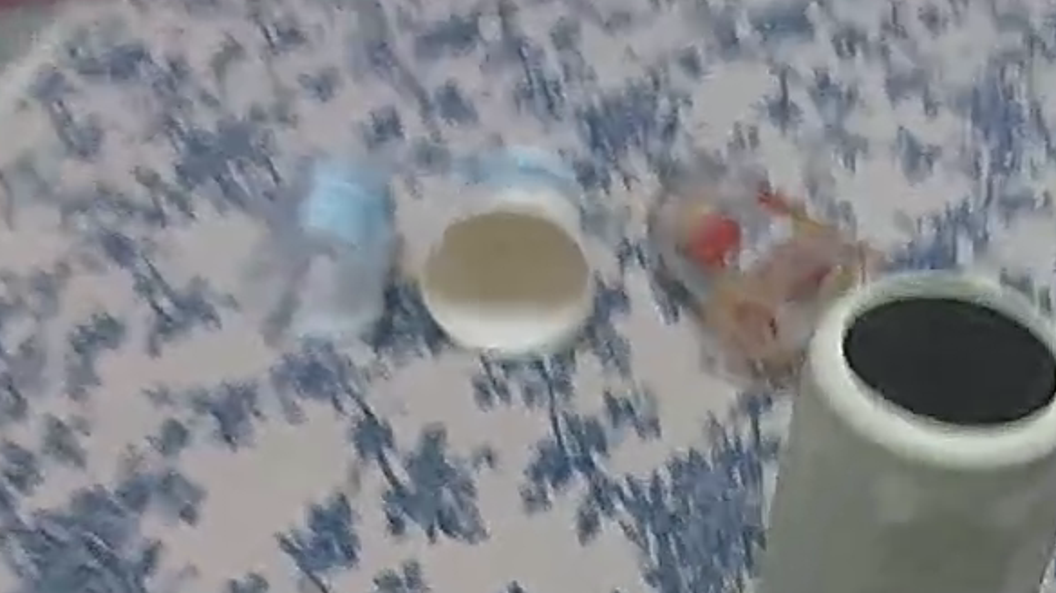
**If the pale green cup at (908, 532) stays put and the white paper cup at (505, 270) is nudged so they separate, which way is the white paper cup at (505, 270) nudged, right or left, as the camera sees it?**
left

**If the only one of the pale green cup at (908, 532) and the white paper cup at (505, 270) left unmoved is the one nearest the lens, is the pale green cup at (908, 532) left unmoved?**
yes

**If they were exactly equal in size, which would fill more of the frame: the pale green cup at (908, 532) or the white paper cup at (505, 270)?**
the pale green cup

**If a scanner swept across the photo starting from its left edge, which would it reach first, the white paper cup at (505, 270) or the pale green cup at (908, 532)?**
the white paper cup

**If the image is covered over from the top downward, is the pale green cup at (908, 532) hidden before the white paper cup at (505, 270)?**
no

